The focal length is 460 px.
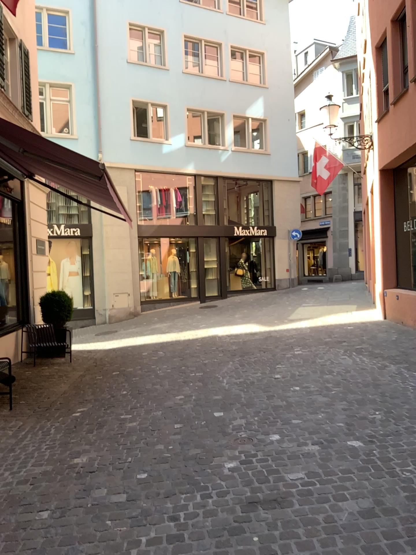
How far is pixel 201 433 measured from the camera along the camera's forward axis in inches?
151

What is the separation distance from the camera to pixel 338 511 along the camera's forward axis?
245cm

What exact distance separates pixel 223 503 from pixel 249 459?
0.60 metres

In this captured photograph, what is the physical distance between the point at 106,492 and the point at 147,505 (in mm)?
362

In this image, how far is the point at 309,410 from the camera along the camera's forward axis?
164 inches

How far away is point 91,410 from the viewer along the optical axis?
485 centimetres

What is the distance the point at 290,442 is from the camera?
3.45m

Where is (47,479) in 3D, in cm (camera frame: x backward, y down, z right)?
(-322, 141, -112)

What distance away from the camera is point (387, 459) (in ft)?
9.98

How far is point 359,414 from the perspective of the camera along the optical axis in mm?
3936

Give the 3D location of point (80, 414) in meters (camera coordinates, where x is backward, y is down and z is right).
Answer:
(-4.73, 1.41, -1.31)

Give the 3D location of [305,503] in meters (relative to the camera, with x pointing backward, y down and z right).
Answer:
(-2.56, 1.26, 0.53)

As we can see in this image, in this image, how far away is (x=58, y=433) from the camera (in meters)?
4.19

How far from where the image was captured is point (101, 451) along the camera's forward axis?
12.0 ft
